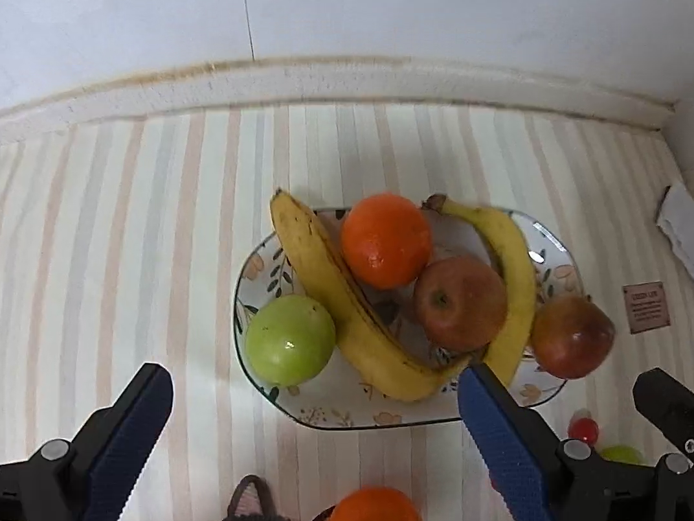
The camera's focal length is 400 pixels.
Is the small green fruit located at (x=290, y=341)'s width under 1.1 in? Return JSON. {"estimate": false}
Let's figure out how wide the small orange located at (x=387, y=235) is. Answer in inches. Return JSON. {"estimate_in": 2.4}
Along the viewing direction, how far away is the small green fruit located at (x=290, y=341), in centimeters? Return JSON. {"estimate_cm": 22.6}
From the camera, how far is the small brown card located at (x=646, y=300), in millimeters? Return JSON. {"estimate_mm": 301}
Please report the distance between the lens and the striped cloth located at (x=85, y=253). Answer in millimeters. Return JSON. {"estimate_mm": 311}
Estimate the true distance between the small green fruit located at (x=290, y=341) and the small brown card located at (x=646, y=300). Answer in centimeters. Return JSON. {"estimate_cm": 36.4}
